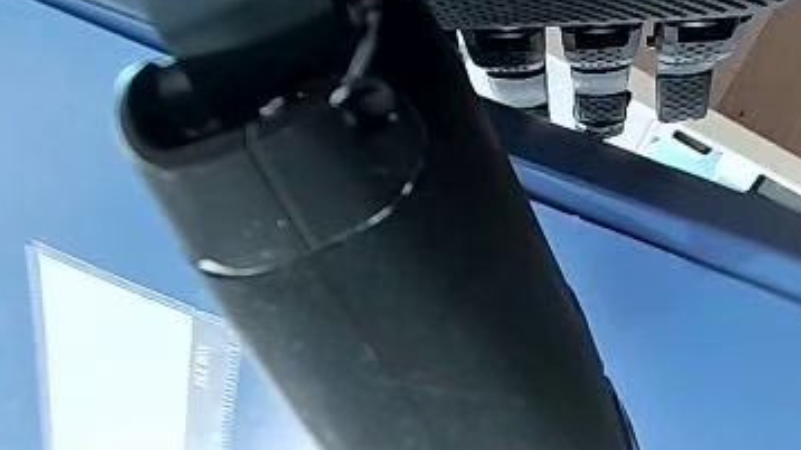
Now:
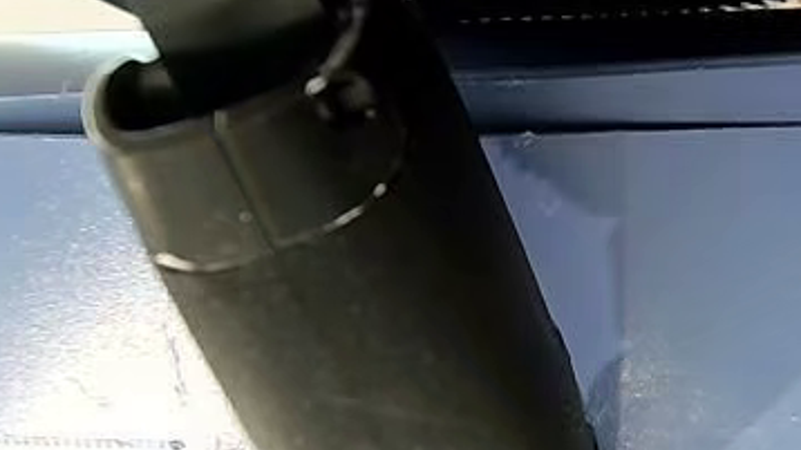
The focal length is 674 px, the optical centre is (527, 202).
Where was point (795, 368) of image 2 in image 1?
hidden
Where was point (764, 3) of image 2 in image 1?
on the gripper
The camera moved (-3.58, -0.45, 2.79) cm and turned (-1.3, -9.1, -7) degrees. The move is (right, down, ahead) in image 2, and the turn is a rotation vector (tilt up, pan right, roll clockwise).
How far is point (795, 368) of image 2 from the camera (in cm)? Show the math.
Same point in image 1: hidden, so can't triangulate
Depth by eye ~ 10.1 cm
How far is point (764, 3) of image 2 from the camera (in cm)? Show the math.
Same point in image 1: it moves with the camera, so can't triangulate
Depth by eye ~ 8.4 cm
